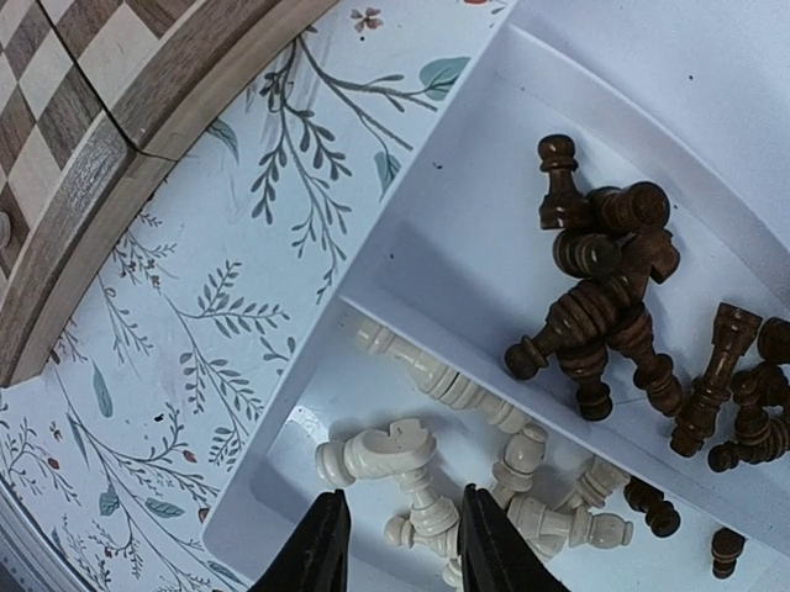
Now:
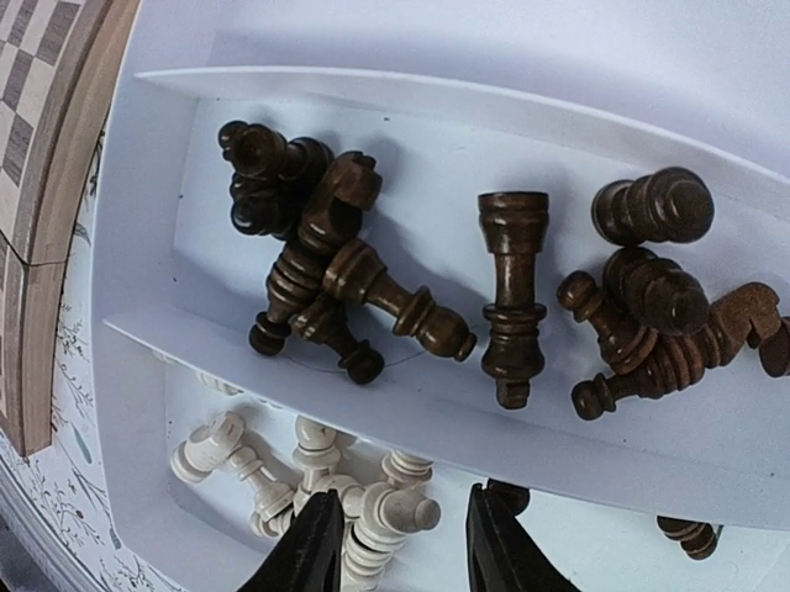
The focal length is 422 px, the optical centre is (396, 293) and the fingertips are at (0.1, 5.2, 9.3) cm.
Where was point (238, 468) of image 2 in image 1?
[412, 480]
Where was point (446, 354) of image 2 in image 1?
[663, 409]
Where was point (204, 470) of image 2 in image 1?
[358, 477]
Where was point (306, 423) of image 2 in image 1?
[528, 445]
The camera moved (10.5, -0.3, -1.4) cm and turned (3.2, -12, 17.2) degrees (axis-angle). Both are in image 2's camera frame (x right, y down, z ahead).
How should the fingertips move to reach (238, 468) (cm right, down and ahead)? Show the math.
In image 1: (412, 480)
Lens distortion: large, but it has little effect on this depth
Corrected for the turn = (412, 480) rotated by (-3.2, 12, -17.2) degrees = (566, 490)
Disparity in x = 566 - 238 = 328 px
Pixels from centre = 566 - 396 = 170 px
Depth = (focal length * move right - pixels from centre * move ahead) / disparity = (422 * 10.5 - 170 * (-1.4)) / 328 = (4431 - (-238)) / 328 = 4669 / 328 = 14.2 cm
Right of the camera ≈ -6.0 cm
Down from the camera ≈ 6.6 cm
Offset = (right, down, depth) - fingertips = (-6.0, 6.6, 14.2) - (0.1, 5.2, 9.3) = (-6.1, 1.4, 4.9) cm
Would closing now pinch that exact spot? no
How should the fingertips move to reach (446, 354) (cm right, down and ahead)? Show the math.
In image 1: (663, 409)
Lens distortion: too large to triangulate
Depth by eye ≈ 10.7 cm
Right of the camera = (x - centre x) * depth / focal length = (446 - 396) * 10.7 / 422 = 1.3 cm
Down from the camera = (y - centre y) * depth / focal length = (354 - 293) * 10.7 / 422 = 1.5 cm
Offset = (right, down, depth) - fingertips = (1.3, 1.5, 10.7) - (0.1, 5.2, 9.3) = (1.2, -3.7, 1.4) cm
Would closing now pinch that exact spot? no
